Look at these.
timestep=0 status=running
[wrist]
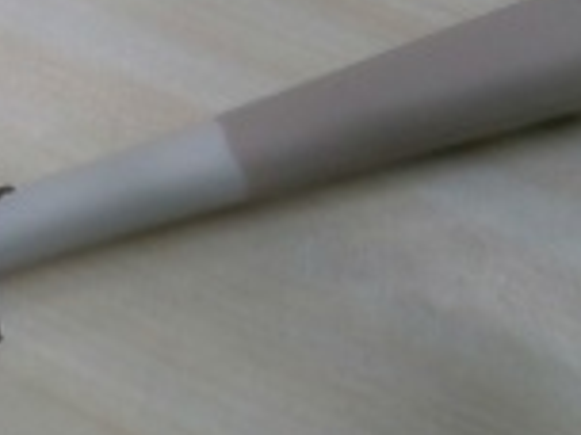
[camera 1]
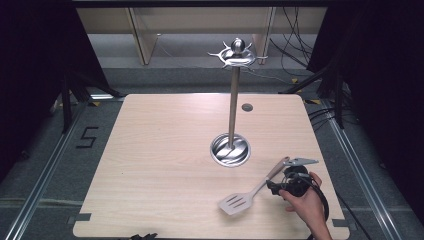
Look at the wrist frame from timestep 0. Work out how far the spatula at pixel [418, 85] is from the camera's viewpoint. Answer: 14.3 cm
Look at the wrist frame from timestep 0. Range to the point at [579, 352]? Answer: 14.3 cm
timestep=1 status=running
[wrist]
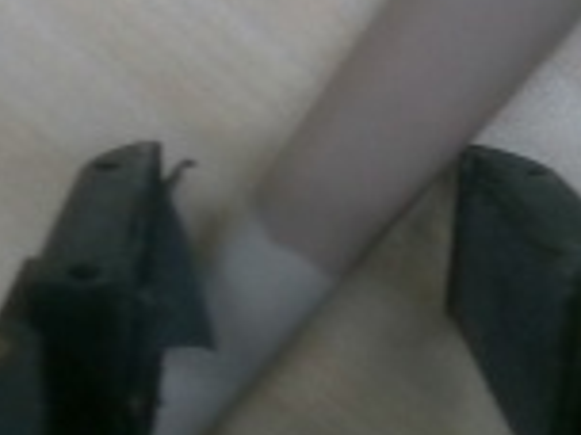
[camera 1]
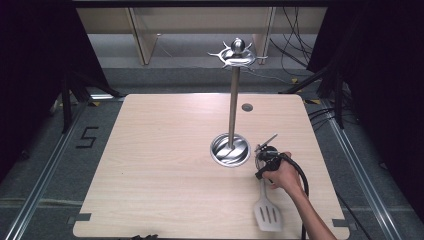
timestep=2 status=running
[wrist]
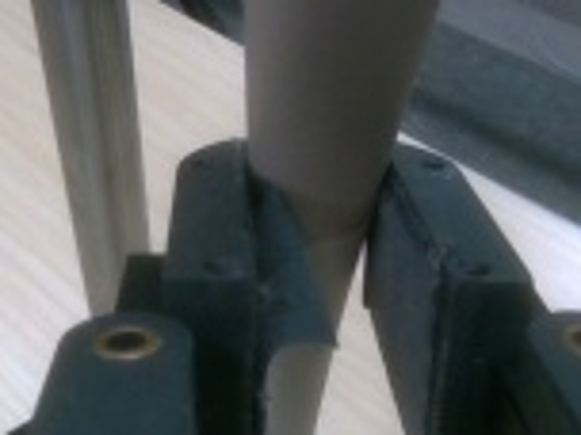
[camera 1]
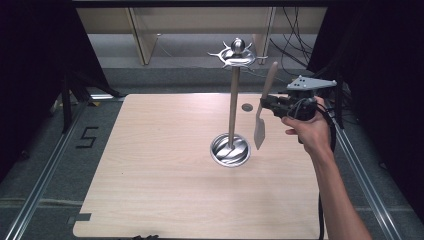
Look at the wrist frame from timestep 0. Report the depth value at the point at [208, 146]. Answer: 14.6 cm
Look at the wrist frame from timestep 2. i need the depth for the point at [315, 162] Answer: 9.1 cm
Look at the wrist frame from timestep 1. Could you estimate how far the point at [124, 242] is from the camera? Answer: 7.5 cm
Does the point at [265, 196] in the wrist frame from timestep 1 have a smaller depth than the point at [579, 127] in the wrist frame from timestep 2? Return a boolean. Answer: true
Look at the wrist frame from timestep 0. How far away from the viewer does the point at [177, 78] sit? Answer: 15.6 cm
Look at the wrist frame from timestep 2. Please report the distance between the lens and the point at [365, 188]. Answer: 9.6 cm
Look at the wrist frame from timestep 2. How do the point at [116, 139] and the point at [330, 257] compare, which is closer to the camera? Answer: the point at [330, 257]
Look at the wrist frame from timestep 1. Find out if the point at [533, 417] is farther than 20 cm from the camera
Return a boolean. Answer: false
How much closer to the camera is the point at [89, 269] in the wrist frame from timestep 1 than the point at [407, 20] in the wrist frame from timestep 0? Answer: 8.6 cm
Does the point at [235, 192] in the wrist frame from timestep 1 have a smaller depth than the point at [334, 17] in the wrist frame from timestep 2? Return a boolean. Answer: false
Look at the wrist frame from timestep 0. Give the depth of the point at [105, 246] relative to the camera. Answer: 14.8 cm
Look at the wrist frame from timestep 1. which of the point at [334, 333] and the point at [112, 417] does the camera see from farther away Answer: the point at [334, 333]
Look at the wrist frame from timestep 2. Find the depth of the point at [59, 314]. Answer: 43.4 cm
